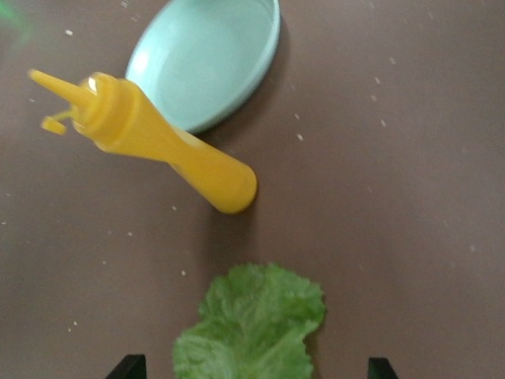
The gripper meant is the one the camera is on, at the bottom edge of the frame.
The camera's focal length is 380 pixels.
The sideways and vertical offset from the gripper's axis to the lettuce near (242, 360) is 0.02 m to the left and 0.05 m down.
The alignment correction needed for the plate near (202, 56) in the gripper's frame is 0.08 m to the left and 0.22 m up.
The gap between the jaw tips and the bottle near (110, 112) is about 0.16 m.
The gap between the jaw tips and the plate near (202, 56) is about 0.36 m.
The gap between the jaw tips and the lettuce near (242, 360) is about 0.12 m.
